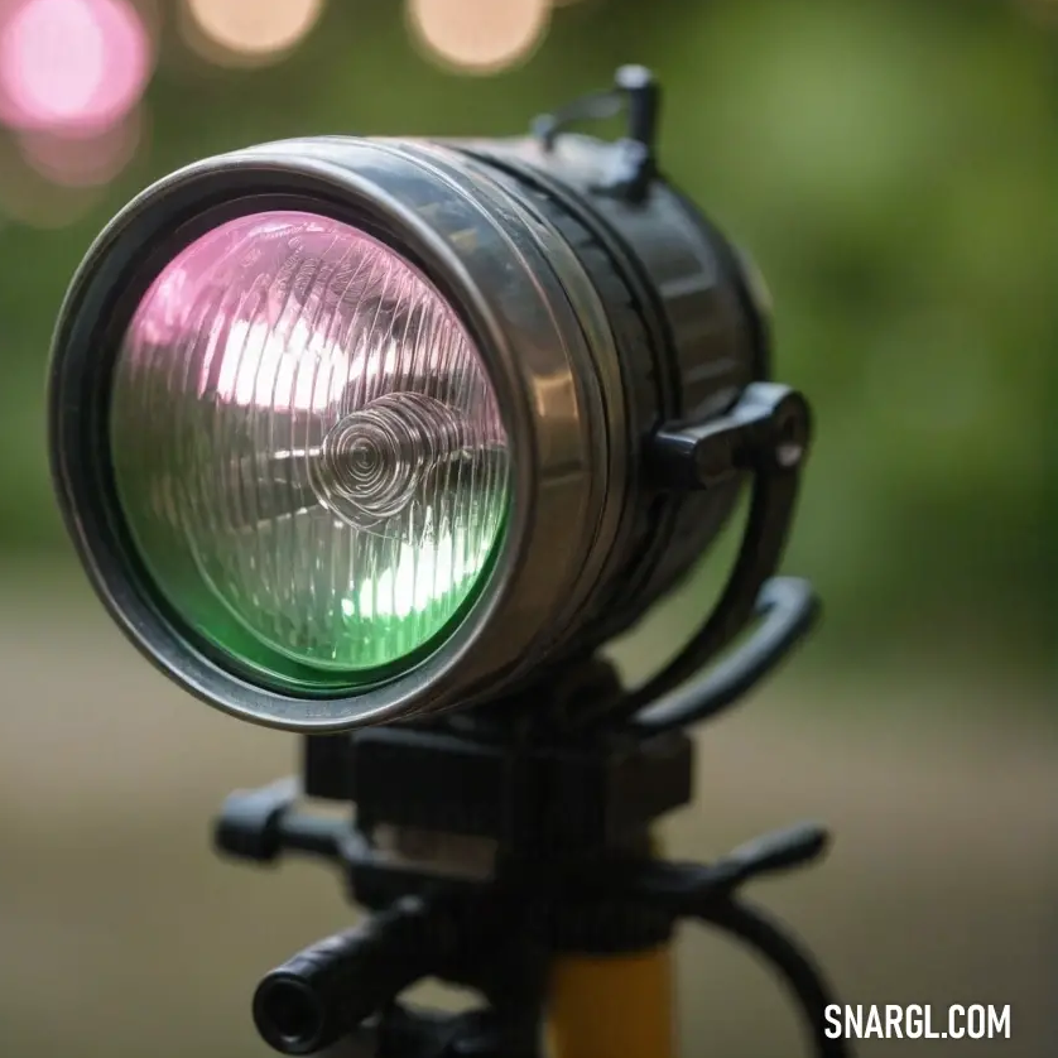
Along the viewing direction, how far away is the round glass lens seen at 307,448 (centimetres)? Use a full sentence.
The round glass lens seen at 307,448 appears at a camera distance of 34.4 centimetres.
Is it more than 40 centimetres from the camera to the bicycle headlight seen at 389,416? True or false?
False.
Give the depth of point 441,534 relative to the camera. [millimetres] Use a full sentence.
The camera sees point 441,534 at a depth of 336 millimetres.
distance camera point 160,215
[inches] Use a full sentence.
Point 160,215 appears at a camera distance of 13.1 inches.
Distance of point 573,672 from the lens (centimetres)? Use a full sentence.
From the viewpoint of this photo, point 573,672 is 37.3 centimetres away.
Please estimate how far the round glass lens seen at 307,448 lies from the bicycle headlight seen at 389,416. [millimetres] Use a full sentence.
The vector from the round glass lens seen at 307,448 to the bicycle headlight seen at 389,416 has a length of 14 millimetres.
